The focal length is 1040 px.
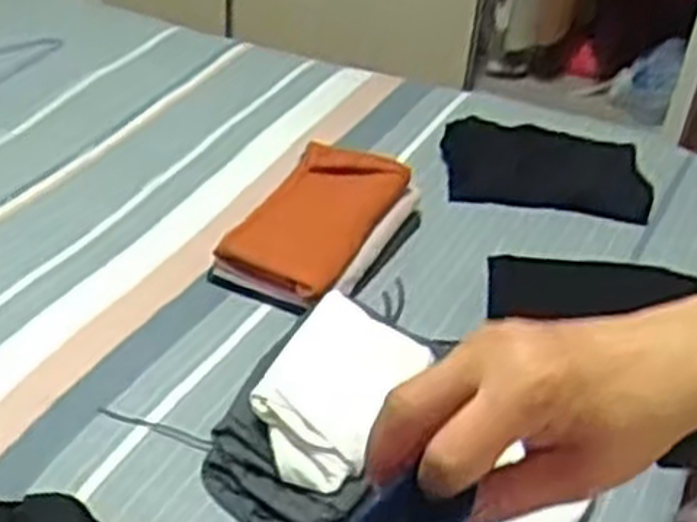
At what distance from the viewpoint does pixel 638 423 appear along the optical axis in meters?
0.352

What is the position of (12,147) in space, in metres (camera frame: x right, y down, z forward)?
(-0.572, -0.192, 1.747)

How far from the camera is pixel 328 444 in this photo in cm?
105.6

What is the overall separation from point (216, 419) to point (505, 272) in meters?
0.484

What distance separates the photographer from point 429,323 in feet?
4.492

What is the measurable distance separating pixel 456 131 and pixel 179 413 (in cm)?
79.8

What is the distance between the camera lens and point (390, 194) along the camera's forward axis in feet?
4.917

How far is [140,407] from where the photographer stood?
1166 millimetres

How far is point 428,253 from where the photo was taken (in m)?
1.473

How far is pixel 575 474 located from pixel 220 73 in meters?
1.639

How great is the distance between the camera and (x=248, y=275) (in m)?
1.355

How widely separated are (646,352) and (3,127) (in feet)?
5.681

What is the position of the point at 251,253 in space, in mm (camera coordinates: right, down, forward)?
(-128, -8, 1349)

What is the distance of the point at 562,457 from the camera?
1.166 ft

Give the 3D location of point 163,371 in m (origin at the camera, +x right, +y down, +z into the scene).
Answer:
(-0.221, 0.132, 1.224)

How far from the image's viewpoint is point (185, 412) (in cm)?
116.6

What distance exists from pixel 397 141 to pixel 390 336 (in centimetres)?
78.9
